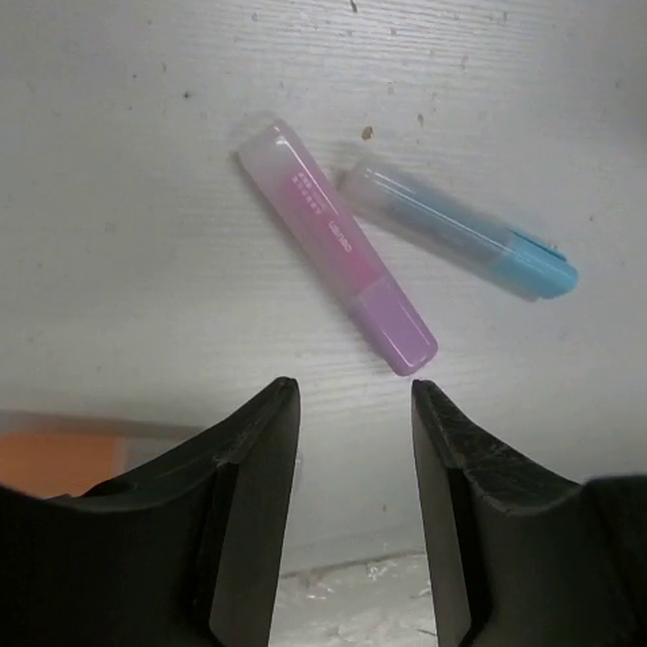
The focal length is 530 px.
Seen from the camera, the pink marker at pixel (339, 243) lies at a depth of 219 millimeters.
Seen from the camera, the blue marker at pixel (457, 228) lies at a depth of 237 millimeters.
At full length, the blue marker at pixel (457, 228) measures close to 115 millimeters.
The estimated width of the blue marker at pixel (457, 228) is 20 millimeters.
